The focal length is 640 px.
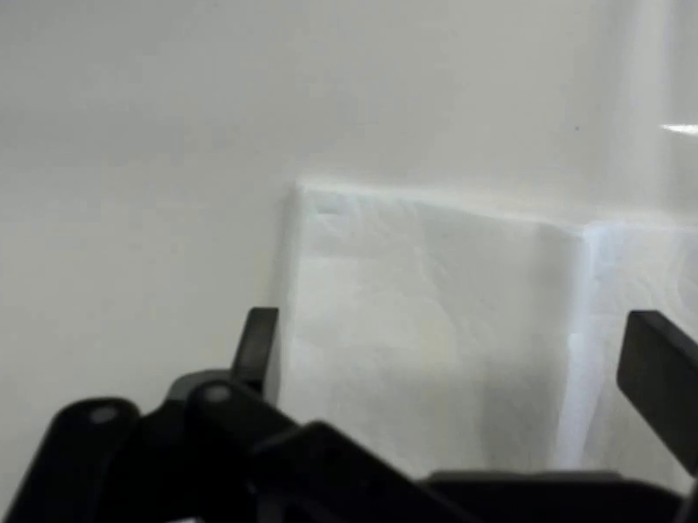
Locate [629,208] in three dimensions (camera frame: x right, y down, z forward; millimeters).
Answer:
(125, -24, 289)

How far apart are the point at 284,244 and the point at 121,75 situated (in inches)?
3.88

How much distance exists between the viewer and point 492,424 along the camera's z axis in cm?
32.0

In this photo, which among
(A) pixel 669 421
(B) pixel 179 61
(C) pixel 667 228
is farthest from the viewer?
(C) pixel 667 228

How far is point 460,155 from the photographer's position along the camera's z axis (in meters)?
0.278

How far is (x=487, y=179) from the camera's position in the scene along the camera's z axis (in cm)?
28.2

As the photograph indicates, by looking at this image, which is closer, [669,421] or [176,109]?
[669,421]

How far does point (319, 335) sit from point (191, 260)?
0.226 feet

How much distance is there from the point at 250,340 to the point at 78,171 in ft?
0.565

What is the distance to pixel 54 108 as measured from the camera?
0.856ft

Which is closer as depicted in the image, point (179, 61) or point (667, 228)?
point (179, 61)

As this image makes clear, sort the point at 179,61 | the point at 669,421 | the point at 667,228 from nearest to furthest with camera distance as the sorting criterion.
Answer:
the point at 669,421
the point at 179,61
the point at 667,228

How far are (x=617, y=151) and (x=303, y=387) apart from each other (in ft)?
0.583

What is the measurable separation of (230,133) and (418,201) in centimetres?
8.6

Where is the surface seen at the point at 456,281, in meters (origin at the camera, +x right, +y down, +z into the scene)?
(0.049, 0.009, 0.295)

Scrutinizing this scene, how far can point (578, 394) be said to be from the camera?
31.4 centimetres

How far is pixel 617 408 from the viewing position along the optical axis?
316 millimetres

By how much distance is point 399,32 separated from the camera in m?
0.261

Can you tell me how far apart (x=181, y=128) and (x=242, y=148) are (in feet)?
0.089

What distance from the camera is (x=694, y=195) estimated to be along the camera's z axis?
288 mm

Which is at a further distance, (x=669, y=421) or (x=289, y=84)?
(x=289, y=84)

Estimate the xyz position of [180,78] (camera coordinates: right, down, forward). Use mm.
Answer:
(-70, -75, 261)

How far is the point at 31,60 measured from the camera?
254 mm
